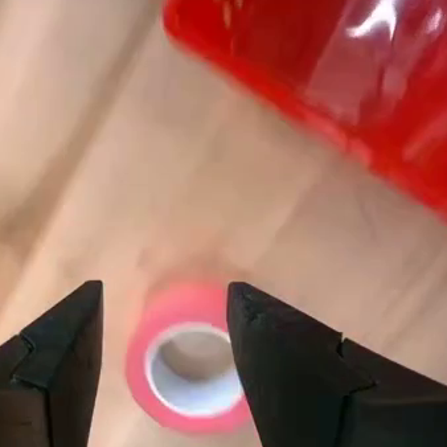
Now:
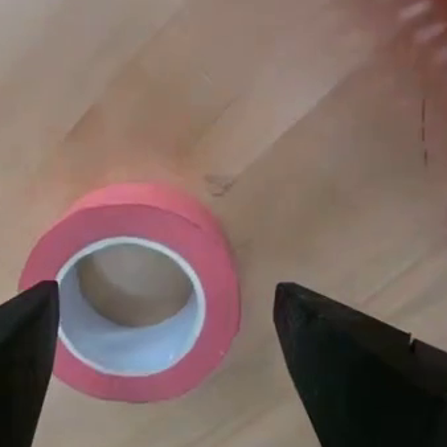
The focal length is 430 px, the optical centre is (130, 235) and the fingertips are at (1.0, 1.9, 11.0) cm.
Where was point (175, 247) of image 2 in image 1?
[218, 324]
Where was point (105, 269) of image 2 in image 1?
[180, 346]
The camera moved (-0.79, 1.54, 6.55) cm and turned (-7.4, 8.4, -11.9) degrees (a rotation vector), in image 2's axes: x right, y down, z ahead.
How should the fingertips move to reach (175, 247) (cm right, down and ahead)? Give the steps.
Same point in image 1: (218, 324)
Lens distortion: small
Corrected for the turn = (218, 324) rotated by (7.4, -8.4, 11.9) degrees = (139, 276)
Shift in x = 139 − 175 = -36 px
Pixels from centre = 139 − 130 = 9 px
Depth = (focal length × move right − pixels from centre × move ahead) / shift = (430 × (-0.79) − 9 × 6.55) / (-36) = (-339.7 − 58.95) / (-36) = -398.65 / (-36) = 11.1 cm
Right of the camera = (x − centre x) × depth / focal length = (175 − 130) × 11.1 / 430 = 1.2 cm
Down from the camera = (y − centre y) × depth / focal length = (247 − 235) × 11.1 / 430 = 0.3 cm
Offset = (right, down, depth) − fingertips = (1.2, 0.3, 11.1) − (1.0, 1.9, 11.0) = (0.2, -1.6, 0.1) cm
If I closed now, would that point be between the fingertips? maybe
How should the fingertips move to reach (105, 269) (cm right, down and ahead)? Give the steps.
Same point in image 1: (180, 346)
Lens distortion: small, but the shift is too small to rely on once the turn is undone
Depth ≈ 14.1 cm
Right of the camera = (x − centre x) × depth / focal length = (105 − 130) × 14.1 / 430 = -0.8 cm
Down from the camera = (y − centre y) × depth / focal length = (269 − 235) × 14.1 / 430 = 1.1 cm
Offset = (right, down, depth) − fingertips = (-0.8, 1.1, 14.1) − (1.0, 1.9, 11.0) = (-1.8, -0.8, 3.1) cm
If I closed now, would that point be between the fingertips? no
